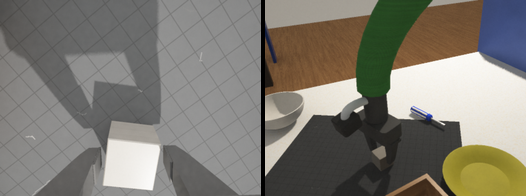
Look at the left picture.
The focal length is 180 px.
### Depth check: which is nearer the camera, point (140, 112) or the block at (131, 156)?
The block at (131, 156)

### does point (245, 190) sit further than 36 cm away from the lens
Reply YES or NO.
NO

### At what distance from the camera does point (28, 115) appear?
13.0 cm

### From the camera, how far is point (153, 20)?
11.9 cm

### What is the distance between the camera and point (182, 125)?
13.5 cm

